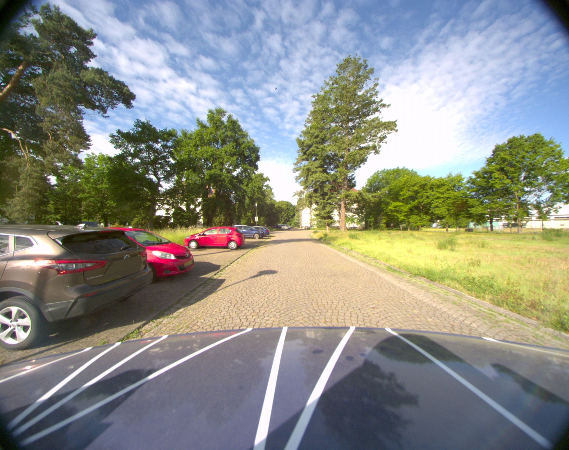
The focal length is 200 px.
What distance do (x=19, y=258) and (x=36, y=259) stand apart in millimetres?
174

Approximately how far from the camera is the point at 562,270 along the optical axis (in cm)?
703

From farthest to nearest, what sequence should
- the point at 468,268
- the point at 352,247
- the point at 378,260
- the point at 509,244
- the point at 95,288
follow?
the point at 509,244 → the point at 352,247 → the point at 378,260 → the point at 468,268 → the point at 95,288

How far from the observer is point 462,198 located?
28.2 m

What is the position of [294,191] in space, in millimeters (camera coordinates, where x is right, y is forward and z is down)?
(1858, 39777, -6996)

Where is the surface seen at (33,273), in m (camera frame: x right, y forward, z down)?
(-3.18, 2.51, 0.58)

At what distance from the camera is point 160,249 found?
19.5 feet

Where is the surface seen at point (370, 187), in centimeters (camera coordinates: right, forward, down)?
(2442, 5786, -1134)

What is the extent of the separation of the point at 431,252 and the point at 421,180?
1246 inches

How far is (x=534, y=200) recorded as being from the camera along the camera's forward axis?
2223 centimetres

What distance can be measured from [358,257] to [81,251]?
1014 centimetres

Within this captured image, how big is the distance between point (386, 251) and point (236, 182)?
1465 inches

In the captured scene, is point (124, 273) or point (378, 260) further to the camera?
point (378, 260)

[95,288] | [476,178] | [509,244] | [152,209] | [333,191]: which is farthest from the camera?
[333,191]

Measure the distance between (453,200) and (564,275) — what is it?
1216 inches

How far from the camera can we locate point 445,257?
923 cm

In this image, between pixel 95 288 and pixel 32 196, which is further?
pixel 32 196

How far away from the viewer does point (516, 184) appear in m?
22.6

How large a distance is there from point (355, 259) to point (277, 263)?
418cm

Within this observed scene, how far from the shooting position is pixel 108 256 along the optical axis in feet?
10.6

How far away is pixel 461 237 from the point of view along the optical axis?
2142 cm

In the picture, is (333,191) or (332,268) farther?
(333,191)

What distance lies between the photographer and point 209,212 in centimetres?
3920
